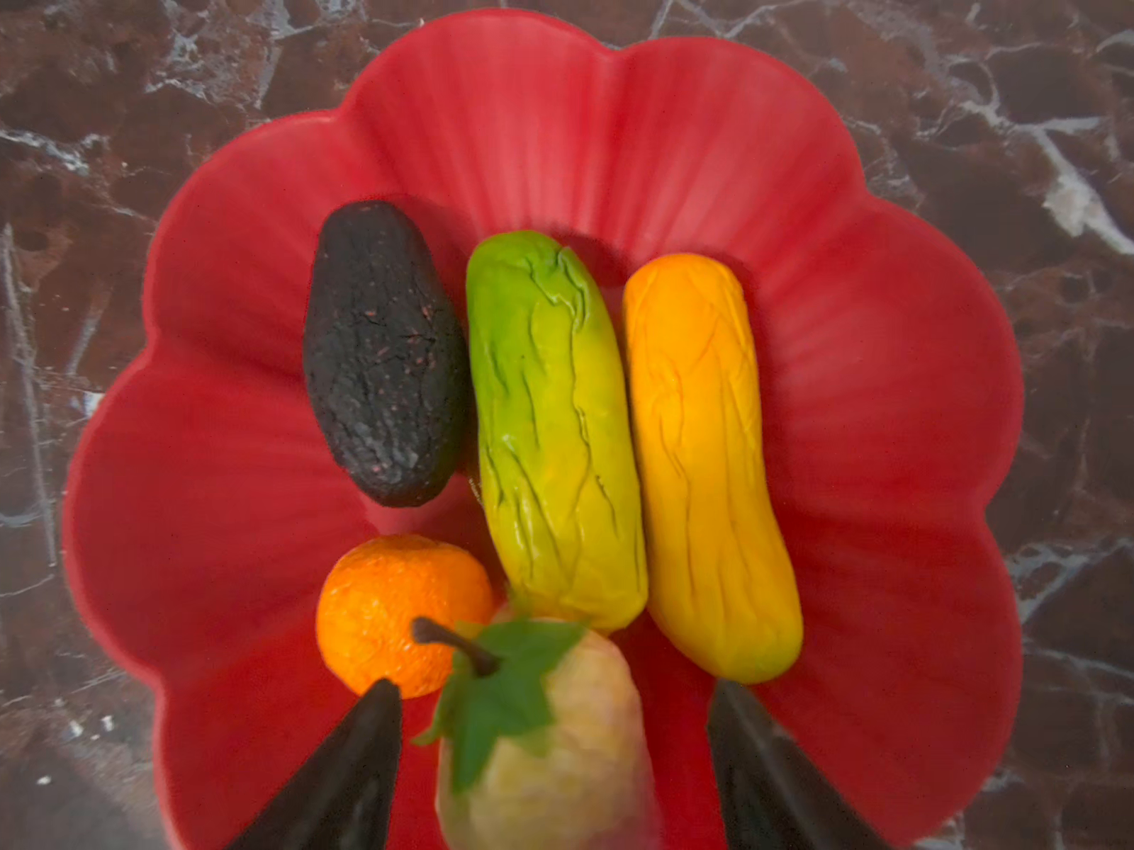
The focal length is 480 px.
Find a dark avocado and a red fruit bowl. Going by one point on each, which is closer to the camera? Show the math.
Dark avocado: at (385, 349), depth ≈ 13.5 cm
Red fruit bowl: at (664, 146), depth ≈ 16.2 cm
Comparison: 13.5 < 16.2
Answer: dark avocado
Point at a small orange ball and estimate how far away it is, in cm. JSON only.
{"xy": [405, 576], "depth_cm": 12.9}
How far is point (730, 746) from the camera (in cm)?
8.3
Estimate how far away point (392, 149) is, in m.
0.160
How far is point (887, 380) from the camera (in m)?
0.143
